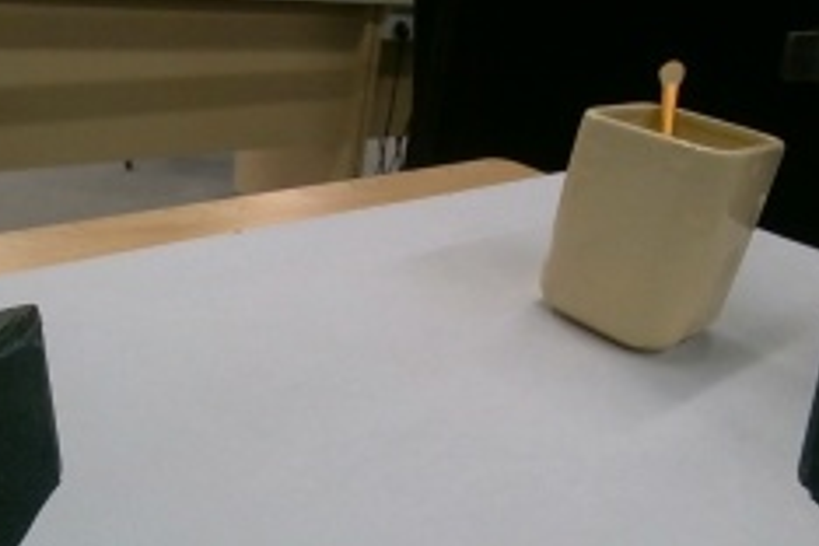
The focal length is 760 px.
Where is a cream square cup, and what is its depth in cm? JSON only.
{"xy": [663, 204], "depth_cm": 36.3}
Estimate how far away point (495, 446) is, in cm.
31.4
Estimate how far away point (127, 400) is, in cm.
31.0
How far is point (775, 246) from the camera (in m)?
0.578
